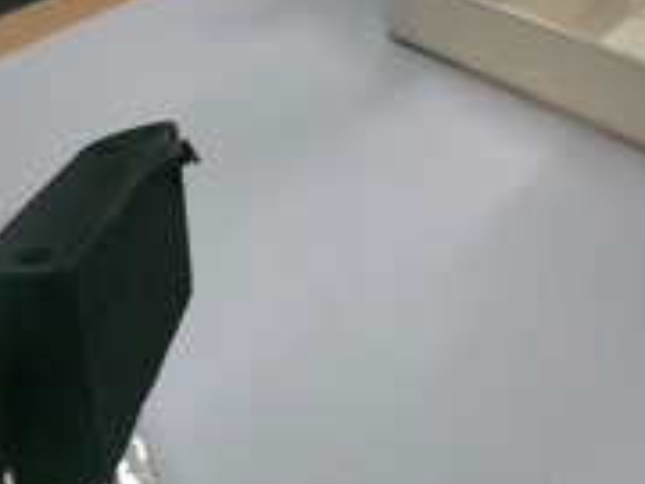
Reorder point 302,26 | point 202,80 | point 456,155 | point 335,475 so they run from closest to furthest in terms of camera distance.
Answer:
point 335,475, point 456,155, point 202,80, point 302,26

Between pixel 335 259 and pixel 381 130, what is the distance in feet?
0.308

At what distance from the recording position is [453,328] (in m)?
0.303

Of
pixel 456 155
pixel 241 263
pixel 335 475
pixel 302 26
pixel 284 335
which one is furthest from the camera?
pixel 302 26

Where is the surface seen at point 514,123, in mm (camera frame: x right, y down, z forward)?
(100, -61, 396)

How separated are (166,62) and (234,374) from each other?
0.724 ft

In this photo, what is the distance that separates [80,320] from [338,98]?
35.1 centimetres

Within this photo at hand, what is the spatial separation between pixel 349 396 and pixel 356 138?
15.3 cm

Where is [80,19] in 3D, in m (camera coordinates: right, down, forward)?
(-0.155, -0.143, 0.508)

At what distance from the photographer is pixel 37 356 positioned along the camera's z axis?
0.077m

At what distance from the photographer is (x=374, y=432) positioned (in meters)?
0.270

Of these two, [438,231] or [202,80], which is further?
[202,80]

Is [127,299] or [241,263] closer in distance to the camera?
[127,299]

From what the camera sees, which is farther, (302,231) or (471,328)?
(302,231)

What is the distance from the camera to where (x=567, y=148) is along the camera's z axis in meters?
0.381

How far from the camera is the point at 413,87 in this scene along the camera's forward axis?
422 millimetres

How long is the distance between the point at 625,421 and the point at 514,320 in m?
0.056

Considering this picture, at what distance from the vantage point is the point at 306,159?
37.7 cm

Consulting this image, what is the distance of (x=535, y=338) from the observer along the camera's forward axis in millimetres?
298

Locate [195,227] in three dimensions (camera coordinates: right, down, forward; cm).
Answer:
(-5.5, -0.6, 34.4)

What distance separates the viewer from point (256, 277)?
0.323m

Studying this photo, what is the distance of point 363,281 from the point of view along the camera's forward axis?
32.1 centimetres

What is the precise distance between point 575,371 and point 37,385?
0.245 meters
